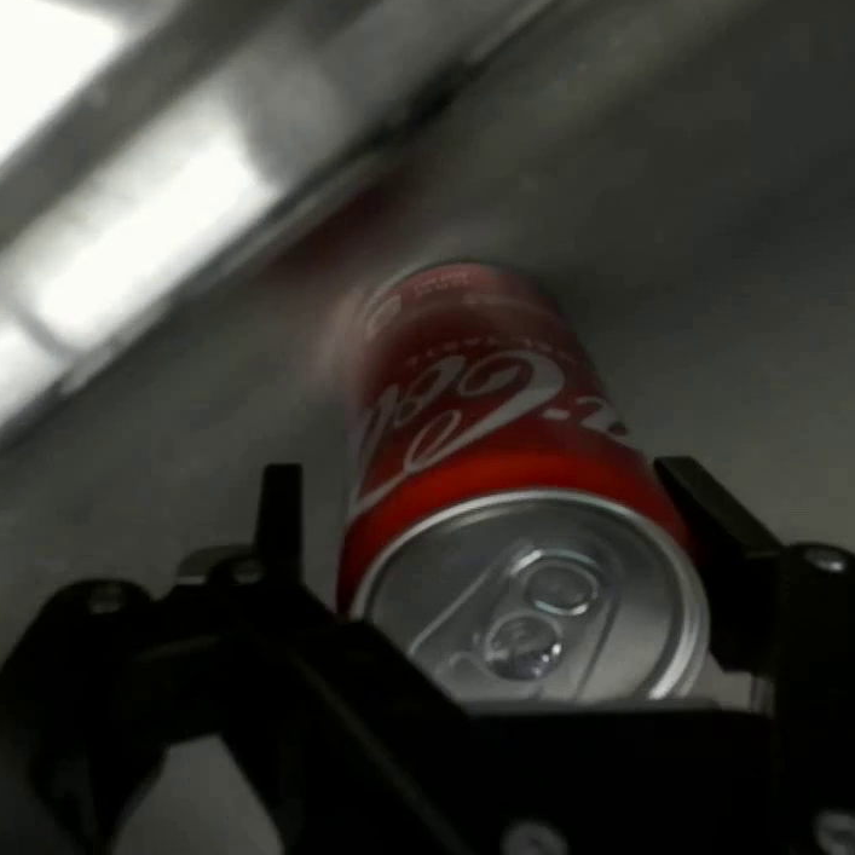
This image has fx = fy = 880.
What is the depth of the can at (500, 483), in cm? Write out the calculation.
Actual span ~ 4.7 cm
Endpoints: (357, 483), (659, 483)
Span in pixels = 659 - 357 = 302 px
Distance = focal length * actual span / span in pixels = 880 * 4.7 / 302 = 13.7 cm
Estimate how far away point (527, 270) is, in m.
0.217
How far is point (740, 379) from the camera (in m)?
0.229
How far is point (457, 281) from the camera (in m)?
0.205
